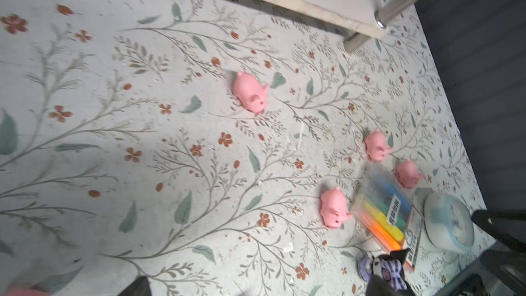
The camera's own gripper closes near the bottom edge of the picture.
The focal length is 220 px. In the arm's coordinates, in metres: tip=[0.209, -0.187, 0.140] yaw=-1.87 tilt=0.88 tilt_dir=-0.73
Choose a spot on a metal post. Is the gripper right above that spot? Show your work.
Metal post: pixel (388, 13)
Spot straight below the gripper: (192, 263)
Gap right in the image: about 0.254 m
Gap up in the image: about 0.333 m
Image right, in the arm's axes = (cos(yaw), sin(yaw)) = (cos(-1.87), sin(-1.87)) = (-0.295, -0.956)
Image up, in the arm's axes = (-sin(yaw), cos(yaw)) = (0.956, -0.295)
Move = gap right * image right + gap up * image up = 0.254 * (-0.295, -0.956) + 0.333 * (0.956, -0.295) = (0.243, -0.341) m
Goal = tip + move = (0.209, -0.187) + (0.243, -0.341) = (0.452, -0.528) m
Distance to move = sqrt(0.243^2 + (-0.341)^2) = 0.419 m
Lined up (within 0.02 m)? 0.419 >= 0.02, so no
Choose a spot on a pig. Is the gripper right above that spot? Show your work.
Pig: pixel (250, 92)
Spot straight below the gripper: (192, 263)
Gap right in the image: about 0.045 m
Gap up in the image: about 0.170 m
Image right, in the arm's axes = (cos(yaw), sin(yaw)) = (cos(-1.87), sin(-1.87)) = (-0.295, -0.956)
Image up, in the arm's axes = (-sin(yaw), cos(yaw)) = (0.956, -0.295)
Move = gap right * image right + gap up * image up = 0.045 * (-0.295, -0.956) + 0.170 * (0.956, -0.295) = (0.149, -0.093) m
Goal = tip + move = (0.209, -0.187) + (0.149, -0.093) = (0.358, -0.280) m
Distance to move = sqrt(0.149^2 + (-0.093)^2) = 0.176 m
Lined up (within 0.02 m)? 0.176 >= 0.02, so no
